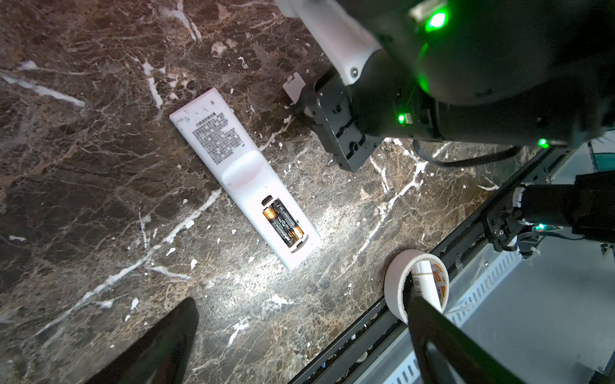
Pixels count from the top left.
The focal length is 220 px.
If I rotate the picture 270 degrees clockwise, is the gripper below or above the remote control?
above
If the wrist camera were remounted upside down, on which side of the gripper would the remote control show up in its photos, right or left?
right
